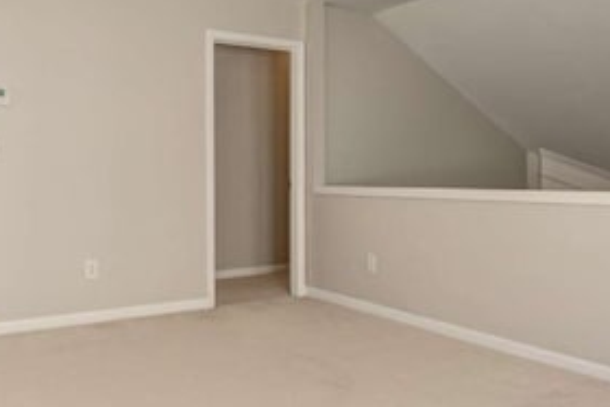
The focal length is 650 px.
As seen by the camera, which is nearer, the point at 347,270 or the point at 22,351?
the point at 22,351

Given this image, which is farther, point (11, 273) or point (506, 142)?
point (506, 142)

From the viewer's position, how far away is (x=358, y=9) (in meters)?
5.13

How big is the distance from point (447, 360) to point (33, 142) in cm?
269

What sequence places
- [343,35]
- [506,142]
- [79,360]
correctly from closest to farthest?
[79,360]
[343,35]
[506,142]

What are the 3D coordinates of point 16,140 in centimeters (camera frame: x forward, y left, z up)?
(381, 173, 38)

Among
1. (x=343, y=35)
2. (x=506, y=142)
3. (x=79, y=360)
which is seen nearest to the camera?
(x=79, y=360)

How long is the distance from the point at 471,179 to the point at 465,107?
660 millimetres

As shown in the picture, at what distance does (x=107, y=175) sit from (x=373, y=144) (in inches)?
87.0

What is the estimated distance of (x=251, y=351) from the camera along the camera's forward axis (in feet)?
11.5

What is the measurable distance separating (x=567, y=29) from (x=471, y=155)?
1746mm

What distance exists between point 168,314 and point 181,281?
24 centimetres

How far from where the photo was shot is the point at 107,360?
131 inches

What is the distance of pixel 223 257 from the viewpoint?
5.90 meters

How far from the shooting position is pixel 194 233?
14.7ft

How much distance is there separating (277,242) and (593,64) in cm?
312

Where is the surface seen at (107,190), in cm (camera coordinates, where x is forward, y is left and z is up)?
(413, 127, 9)

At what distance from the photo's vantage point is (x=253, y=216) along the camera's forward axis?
608cm

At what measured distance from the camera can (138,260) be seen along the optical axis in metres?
4.26

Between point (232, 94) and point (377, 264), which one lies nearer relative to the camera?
point (377, 264)

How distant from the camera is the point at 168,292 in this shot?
14.4 feet

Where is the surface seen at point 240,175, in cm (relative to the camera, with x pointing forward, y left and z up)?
(600, 60, 27)

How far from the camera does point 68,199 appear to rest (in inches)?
157
